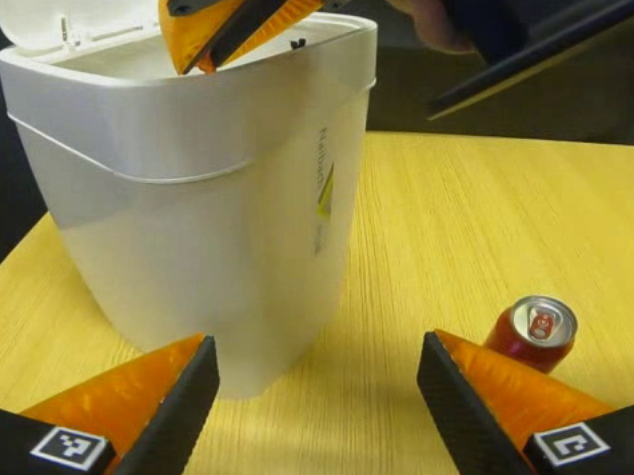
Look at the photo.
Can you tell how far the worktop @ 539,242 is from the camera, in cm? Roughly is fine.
47 centimeters

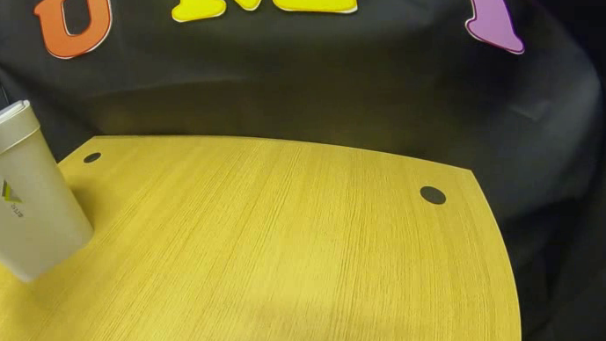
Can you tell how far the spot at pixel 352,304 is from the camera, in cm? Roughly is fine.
31 centimeters

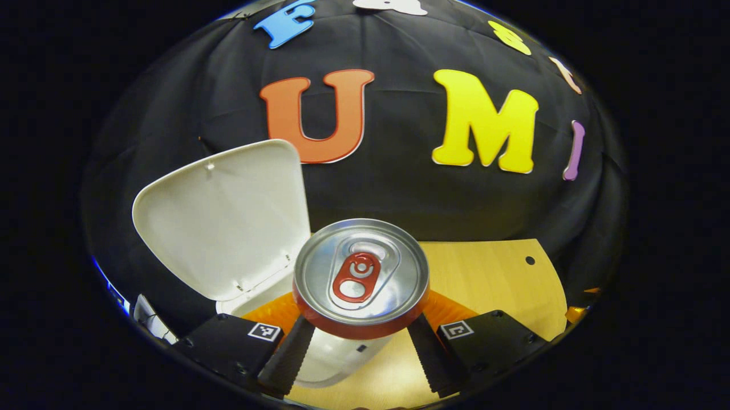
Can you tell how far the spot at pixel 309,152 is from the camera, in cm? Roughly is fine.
41 centimeters

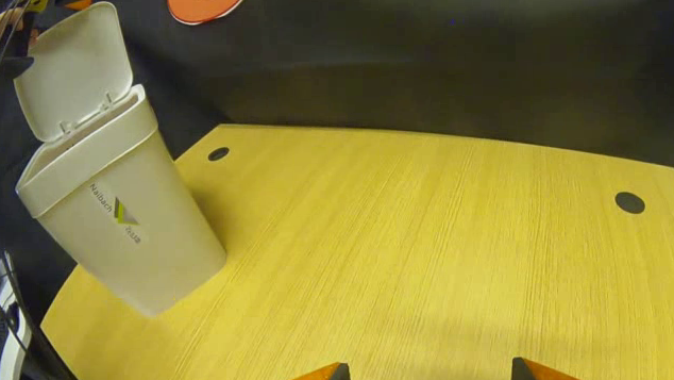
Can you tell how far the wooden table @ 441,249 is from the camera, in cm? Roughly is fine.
42 centimeters

